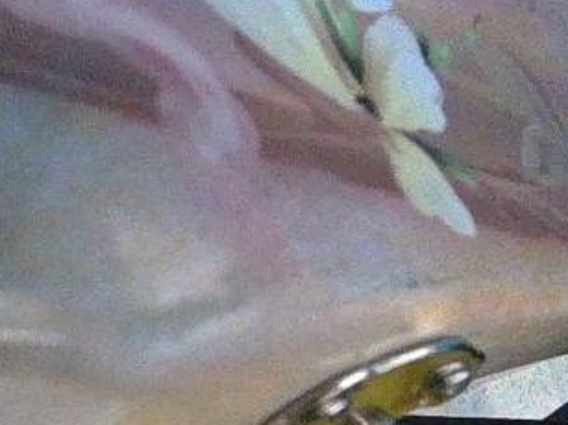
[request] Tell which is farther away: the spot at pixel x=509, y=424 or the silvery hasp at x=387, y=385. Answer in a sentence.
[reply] The spot at pixel x=509, y=424 lies farther out.
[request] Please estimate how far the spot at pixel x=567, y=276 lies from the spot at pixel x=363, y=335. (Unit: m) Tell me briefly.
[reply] About 0.03 meters apart.
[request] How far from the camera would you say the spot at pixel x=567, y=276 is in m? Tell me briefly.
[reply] 0.08 meters from the camera.
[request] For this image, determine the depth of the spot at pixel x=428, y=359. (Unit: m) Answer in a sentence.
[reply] Its depth is about 0.07 meters.
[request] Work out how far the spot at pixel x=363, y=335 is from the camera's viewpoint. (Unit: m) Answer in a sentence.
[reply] That's 0.06 meters.
